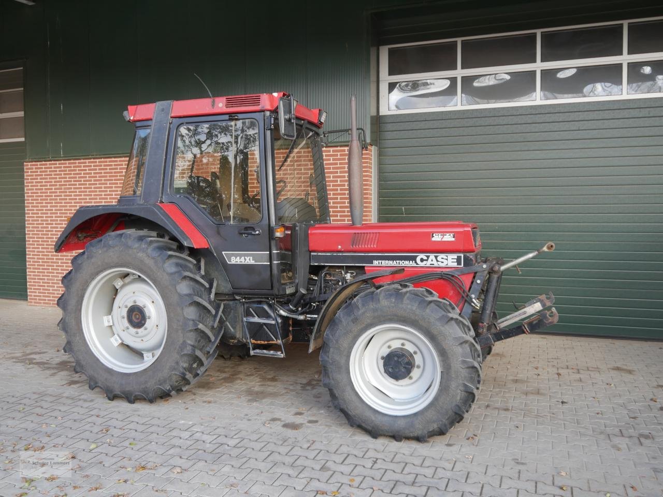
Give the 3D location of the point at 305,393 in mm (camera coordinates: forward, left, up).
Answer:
(5070, 238, -1322)

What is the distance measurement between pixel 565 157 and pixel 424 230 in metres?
4.00

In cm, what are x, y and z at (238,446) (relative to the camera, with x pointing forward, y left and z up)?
(393, 66, -140)

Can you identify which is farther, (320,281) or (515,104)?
(515,104)

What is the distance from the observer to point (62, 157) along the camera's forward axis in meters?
9.55

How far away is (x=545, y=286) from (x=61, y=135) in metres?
8.18

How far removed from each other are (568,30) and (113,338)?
680cm

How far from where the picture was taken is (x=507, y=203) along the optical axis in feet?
25.7

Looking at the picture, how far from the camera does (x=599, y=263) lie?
7.46 meters

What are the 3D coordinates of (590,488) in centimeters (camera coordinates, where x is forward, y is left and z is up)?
(333, -155, -143)

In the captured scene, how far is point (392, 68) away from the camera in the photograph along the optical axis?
8273 mm

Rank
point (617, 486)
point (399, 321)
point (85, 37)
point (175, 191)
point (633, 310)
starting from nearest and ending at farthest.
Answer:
point (617, 486)
point (399, 321)
point (175, 191)
point (633, 310)
point (85, 37)

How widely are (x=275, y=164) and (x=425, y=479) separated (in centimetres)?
267

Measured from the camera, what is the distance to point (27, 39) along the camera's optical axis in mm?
9695

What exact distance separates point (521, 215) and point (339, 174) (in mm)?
2611

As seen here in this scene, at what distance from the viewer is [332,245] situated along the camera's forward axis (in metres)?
4.82

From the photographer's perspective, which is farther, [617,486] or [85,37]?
[85,37]

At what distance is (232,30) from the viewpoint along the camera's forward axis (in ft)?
27.8

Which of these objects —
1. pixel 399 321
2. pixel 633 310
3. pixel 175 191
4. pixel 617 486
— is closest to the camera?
pixel 617 486

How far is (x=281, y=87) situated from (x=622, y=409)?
6090mm

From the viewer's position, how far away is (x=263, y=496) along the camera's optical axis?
3.24 metres

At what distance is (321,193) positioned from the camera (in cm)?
546

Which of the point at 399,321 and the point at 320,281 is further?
the point at 320,281
